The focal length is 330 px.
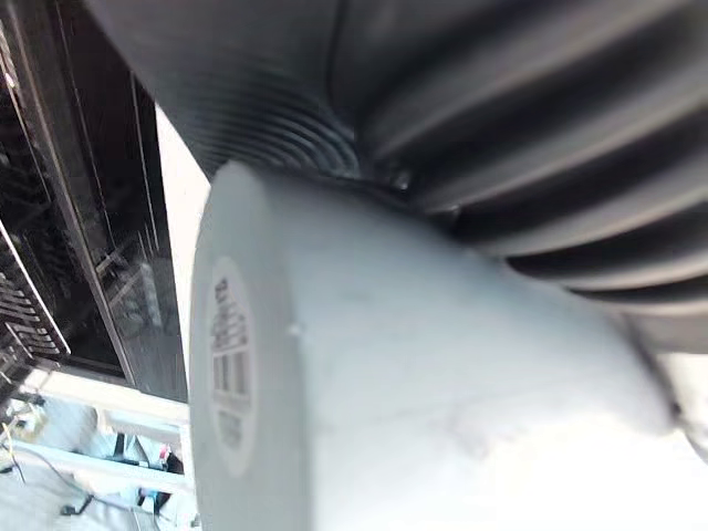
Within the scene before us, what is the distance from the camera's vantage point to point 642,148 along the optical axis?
4.9 cm

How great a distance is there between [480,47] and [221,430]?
0.290 feet

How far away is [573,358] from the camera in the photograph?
0.209 ft

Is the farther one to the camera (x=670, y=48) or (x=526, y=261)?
(x=526, y=261)

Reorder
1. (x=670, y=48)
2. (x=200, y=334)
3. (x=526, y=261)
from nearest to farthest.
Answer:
1. (x=670, y=48)
2. (x=526, y=261)
3. (x=200, y=334)

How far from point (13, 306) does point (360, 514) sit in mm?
639

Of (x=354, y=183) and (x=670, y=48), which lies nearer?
(x=670, y=48)

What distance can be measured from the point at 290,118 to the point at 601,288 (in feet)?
0.228

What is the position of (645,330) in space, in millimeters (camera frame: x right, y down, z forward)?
(57, 11, 67)

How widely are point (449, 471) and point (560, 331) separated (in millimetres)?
33

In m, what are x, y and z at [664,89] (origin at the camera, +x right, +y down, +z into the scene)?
(0.040, -0.025, 0.044)

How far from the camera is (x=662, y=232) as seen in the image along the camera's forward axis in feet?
0.176

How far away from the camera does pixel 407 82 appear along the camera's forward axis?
0.057 meters

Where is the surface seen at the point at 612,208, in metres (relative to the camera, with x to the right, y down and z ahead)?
(0.039, -0.010, 0.052)

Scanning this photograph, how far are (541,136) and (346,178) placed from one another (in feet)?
0.117

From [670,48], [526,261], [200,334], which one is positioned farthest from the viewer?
[200,334]

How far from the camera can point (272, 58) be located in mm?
59

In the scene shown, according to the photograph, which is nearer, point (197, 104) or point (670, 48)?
point (670, 48)

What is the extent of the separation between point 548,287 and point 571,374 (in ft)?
0.055

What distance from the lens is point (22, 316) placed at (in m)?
0.479

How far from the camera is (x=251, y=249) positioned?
0.061 m

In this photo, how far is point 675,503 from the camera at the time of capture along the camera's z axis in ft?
0.234

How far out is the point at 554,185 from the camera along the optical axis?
0.055m
